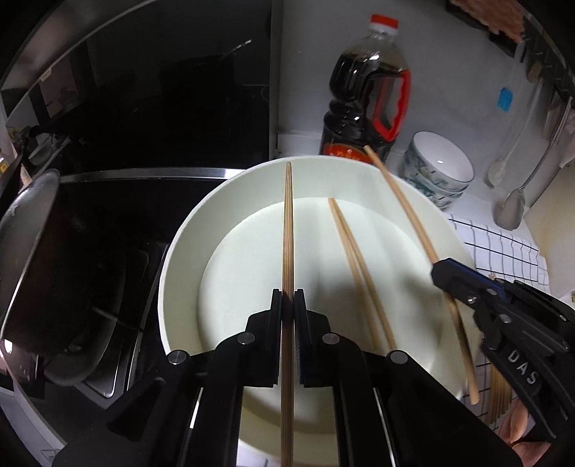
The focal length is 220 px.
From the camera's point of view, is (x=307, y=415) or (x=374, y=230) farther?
(x=374, y=230)

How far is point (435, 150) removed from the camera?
278 millimetres

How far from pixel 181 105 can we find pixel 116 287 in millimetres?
241

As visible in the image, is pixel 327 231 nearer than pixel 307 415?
No

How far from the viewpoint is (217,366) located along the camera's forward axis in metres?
0.062

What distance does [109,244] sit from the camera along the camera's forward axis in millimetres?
198

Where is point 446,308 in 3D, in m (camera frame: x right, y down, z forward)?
(0.179, 0.076, 0.194)

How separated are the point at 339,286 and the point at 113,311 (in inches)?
8.81

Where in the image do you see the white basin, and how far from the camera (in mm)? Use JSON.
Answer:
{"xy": [180, 251], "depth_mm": 168}

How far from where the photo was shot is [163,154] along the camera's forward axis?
0.997 ft

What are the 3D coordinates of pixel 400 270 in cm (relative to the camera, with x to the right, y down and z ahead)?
(12.7, 3.3, 22.4)

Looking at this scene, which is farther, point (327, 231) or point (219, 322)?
point (327, 231)

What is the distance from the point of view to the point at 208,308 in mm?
191

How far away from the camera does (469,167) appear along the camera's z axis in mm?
245

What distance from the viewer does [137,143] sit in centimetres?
28.4

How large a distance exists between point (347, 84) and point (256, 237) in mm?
199

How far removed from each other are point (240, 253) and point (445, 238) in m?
0.227

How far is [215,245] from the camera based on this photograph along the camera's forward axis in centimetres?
22.3
